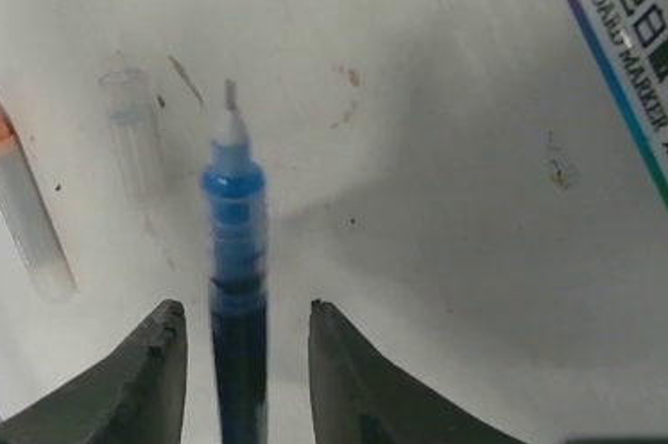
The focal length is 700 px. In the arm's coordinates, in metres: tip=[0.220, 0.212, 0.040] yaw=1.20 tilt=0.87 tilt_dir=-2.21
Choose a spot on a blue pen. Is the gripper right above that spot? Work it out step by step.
Blue pen: at (235, 176)
Spot straight below the gripper: (329, 266)
Offset right in the image ≈ 0.019 m (measured parallel to the ground, though from here the point appears left of the landing spot)
Offset up in the image ≈ 0.055 m
Image right, in the arm's axes = (cos(yaw), sin(yaw)) = (cos(1.20), sin(1.20)) = (0.362, 0.932)
Image up, in the arm's axes = (-sin(yaw), cos(yaw)) = (-0.932, 0.362)
Move = offset right × image right + offset up × image up = 0.019 × (0.362, 0.932) + 0.055 × (-0.932, 0.362) = (-0.044, 0.038) m
New position = tip + move = (0.220, 0.212) + (-0.044, 0.038) = (0.176, 0.250) m
Length of the move = √((-0.044)² + 0.038²) = 0.058 m
Lined up (within 0.02 m)? 0.058 ≥ 0.02, so no
